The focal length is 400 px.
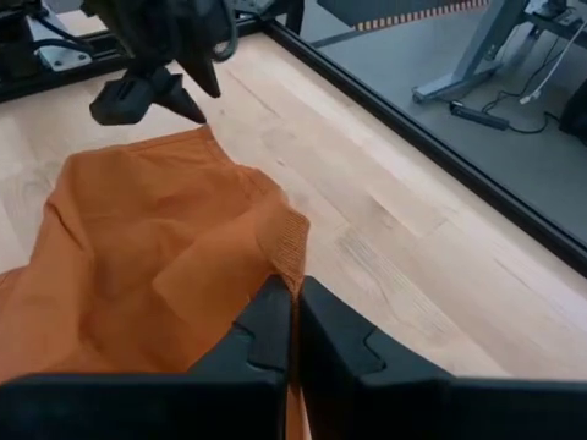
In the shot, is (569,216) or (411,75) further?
(411,75)

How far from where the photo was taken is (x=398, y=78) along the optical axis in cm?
224.0

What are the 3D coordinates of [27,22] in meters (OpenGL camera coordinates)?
(-0.313, 0.233, -0.437)

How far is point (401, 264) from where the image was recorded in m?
0.396

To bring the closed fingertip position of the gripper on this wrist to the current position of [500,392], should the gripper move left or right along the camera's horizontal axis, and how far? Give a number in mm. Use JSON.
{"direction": "right", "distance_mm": 18}

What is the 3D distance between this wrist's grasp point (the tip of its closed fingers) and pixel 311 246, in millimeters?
283

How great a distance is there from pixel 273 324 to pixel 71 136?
1.498 feet

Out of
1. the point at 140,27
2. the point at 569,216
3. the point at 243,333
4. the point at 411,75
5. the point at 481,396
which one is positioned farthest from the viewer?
the point at 411,75

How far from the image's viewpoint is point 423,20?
274.6 centimetres

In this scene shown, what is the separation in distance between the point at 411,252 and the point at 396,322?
0.267 feet

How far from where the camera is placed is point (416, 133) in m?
0.508

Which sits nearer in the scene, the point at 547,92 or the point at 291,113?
the point at 291,113

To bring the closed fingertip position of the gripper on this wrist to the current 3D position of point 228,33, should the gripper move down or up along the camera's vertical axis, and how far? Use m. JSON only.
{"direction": "up", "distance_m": 0.173}

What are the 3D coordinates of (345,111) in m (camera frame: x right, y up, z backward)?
(0.068, 0.145, -0.541)

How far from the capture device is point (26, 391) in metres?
0.033

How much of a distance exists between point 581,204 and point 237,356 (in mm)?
2141

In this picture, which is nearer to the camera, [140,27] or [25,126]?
[140,27]

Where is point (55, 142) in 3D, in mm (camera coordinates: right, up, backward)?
(-271, 88, -427)

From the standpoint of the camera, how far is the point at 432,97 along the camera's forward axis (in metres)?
2.132

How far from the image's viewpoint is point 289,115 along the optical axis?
1.699ft

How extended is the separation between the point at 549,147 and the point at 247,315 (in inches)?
92.97

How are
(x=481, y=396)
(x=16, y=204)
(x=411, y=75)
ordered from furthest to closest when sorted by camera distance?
(x=411, y=75) → (x=16, y=204) → (x=481, y=396)

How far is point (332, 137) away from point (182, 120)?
0.187m

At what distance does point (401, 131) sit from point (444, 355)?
28.7 cm

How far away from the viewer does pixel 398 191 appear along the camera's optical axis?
0.460 m

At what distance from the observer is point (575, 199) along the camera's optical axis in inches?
71.77

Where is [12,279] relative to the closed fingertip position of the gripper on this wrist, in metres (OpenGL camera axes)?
(-0.231, -0.030, -0.194)
